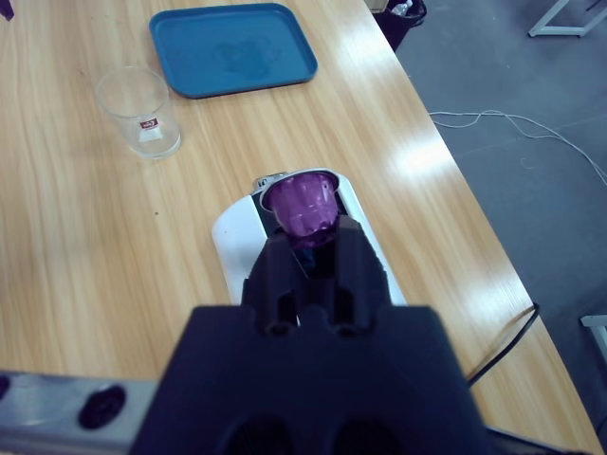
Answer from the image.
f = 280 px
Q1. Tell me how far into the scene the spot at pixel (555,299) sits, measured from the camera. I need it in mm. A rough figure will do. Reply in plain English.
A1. From the viewpoint of this photo, the spot at pixel (555,299) is 1382 millimetres away.

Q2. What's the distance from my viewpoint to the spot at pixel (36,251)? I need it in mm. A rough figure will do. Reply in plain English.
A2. The depth at the spot at pixel (36,251) is 311 millimetres.

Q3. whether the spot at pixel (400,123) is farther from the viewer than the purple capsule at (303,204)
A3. Yes.

